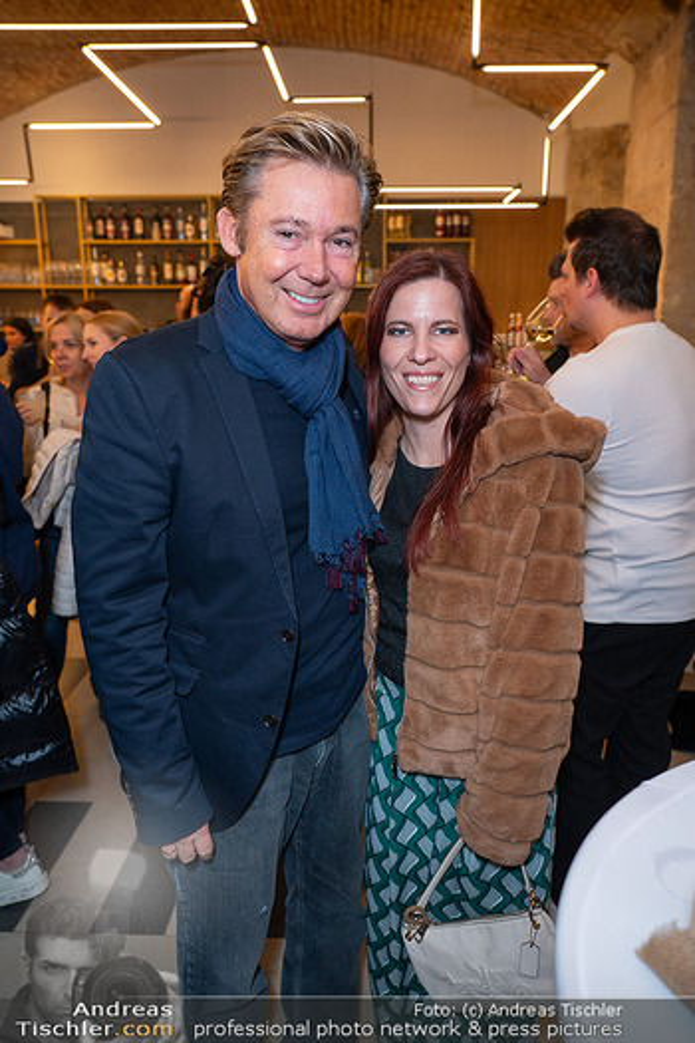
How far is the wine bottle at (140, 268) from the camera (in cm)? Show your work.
Edges: (140, 249), (139, 285)
Actual size ~ 33.9 cm
Size in the image = sqrt((140 - 139)**2 + (285 - 249)**2) = 36 px
Focal length ~ 750 px
Distance from the camera = focal length * actual size / size in the image = 750 * 33.9 / 36 = 706.2 cm
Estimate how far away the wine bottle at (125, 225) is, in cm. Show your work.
Edges: (125, 209), (126, 240)
Actual size ~ 28.7 cm
Size in the image = sqrt((126 - 125)**2 + (240 - 209)**2) = 31 px
Distance from the camera = focal length * actual size / size in the image = 750 * 28.7 / 31 = 694.4 cm
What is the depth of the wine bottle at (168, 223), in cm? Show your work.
Edges: (166, 209), (168, 240)
Actual size ~ 30.8 cm
Size in the image = sqrt((168 - 166)**2 + (240 - 209)**2) = 31 px
Distance from the camera = focal length * actual size / size in the image = 750 * 30.8 / 31 = 745.2 cm
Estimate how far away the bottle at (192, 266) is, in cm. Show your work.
Edges: (192, 250), (193, 283)
Actual size ~ 32.3 cm
Size in the image = sqrt((193 - 192)**2 + (283 - 250)**2) = 33 px
Distance from the camera = focal length * actual size / size in the image = 750 * 32.3 / 33 = 734.1 cm
